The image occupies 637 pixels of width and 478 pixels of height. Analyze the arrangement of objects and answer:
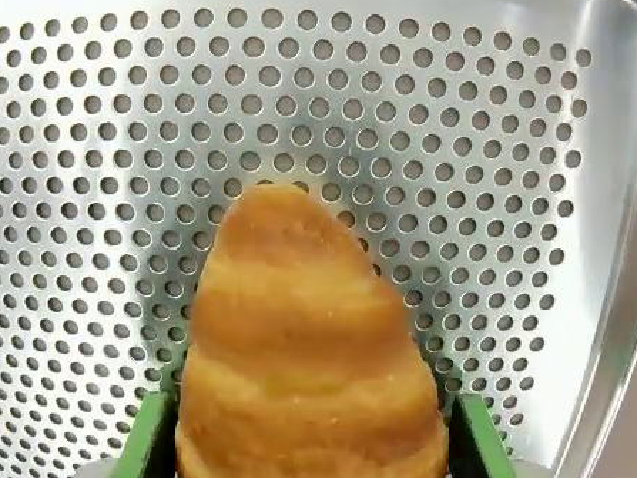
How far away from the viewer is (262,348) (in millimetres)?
101

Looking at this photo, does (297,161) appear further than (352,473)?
Yes

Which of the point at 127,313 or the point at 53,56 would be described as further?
the point at 127,313

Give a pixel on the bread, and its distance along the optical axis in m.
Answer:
(304, 337), 0.101 m

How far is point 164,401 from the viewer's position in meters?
0.126

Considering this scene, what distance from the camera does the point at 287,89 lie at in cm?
12.1

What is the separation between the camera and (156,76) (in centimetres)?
11.9

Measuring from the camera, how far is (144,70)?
11.9 centimetres

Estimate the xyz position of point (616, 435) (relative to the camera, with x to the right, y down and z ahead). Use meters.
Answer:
(0.109, 0.070, 0.157)

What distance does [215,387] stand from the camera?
4.08 inches

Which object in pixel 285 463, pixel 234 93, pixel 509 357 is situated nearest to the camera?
pixel 285 463

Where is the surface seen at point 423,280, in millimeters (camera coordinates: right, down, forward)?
(28, 11, 137)

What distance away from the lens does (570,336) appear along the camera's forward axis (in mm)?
143

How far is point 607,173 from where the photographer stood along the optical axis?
0.422 feet

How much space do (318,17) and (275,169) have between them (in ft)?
0.126

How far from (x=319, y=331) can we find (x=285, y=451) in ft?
0.085

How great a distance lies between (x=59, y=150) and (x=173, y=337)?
6.0 cm

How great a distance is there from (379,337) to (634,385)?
0.110m
